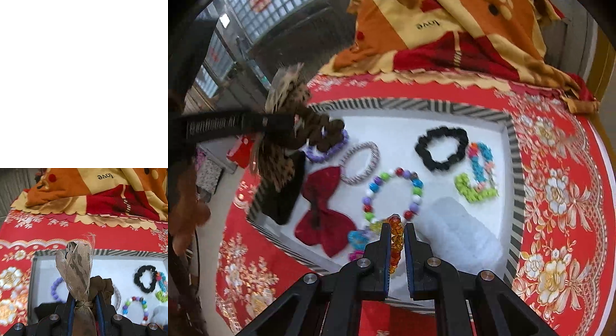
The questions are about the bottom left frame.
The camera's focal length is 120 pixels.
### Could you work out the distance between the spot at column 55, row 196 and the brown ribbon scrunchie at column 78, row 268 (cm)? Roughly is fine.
32 centimetres.

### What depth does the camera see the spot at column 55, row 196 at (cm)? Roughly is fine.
35 centimetres.

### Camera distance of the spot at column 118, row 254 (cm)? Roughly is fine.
25 centimetres.

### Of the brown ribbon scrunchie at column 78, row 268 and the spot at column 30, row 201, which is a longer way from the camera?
The spot at column 30, row 201.

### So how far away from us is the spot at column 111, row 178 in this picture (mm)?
353 millimetres.

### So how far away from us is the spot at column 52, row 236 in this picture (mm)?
291 millimetres.

